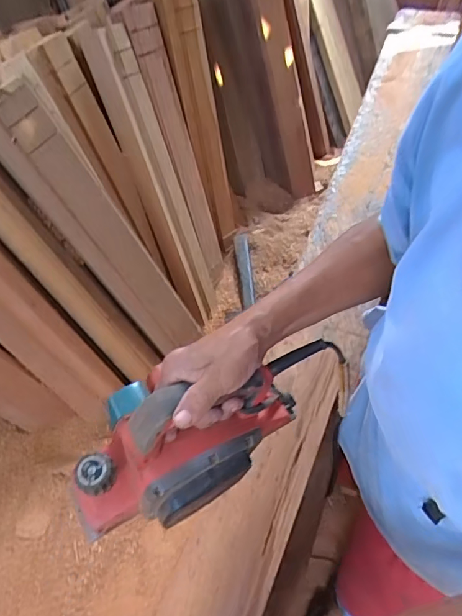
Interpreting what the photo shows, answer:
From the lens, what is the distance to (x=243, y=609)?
0.542 meters

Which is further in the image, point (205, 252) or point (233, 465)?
point (205, 252)

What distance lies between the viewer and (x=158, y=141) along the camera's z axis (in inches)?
41.37

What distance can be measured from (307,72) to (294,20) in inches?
7.54

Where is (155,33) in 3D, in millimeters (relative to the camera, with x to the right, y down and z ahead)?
(-160, -576, 1000)

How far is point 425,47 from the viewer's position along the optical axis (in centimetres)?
144.0

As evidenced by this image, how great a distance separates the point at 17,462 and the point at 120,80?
773 millimetres

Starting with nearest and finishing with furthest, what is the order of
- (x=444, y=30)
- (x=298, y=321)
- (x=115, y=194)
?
(x=298, y=321) < (x=115, y=194) < (x=444, y=30)

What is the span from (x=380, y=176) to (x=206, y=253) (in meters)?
0.466

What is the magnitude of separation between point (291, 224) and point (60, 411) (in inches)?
35.98

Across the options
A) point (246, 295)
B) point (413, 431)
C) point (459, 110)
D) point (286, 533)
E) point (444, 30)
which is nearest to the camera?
point (459, 110)

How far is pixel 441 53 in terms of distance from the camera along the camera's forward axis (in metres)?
1.420

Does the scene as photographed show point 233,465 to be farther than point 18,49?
No

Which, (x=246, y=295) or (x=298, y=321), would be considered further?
(x=246, y=295)

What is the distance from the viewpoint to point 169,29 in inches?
40.78

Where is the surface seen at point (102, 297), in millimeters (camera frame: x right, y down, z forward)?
(-245, -19, 876)

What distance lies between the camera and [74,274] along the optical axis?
2.720ft

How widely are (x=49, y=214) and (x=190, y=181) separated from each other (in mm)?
475

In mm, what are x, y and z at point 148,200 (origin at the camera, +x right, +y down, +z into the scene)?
(-183, -234, 1025)

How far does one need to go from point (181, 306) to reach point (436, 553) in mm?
651

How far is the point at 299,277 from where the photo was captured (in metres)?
0.492

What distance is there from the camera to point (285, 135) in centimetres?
172.8

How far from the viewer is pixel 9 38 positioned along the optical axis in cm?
78.7
